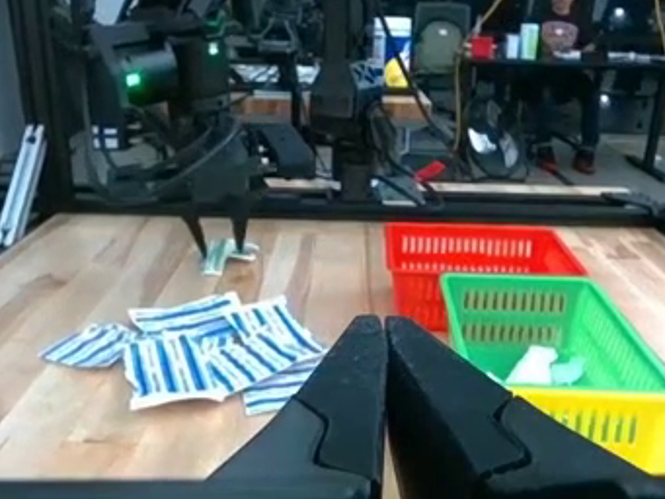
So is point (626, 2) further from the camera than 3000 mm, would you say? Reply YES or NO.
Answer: YES
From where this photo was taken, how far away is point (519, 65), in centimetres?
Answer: 369 cm
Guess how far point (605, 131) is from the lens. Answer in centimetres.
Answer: 450 cm
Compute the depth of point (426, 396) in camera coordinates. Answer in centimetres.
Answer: 8 cm
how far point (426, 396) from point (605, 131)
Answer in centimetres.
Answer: 490 cm
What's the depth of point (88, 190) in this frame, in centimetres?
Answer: 80 cm
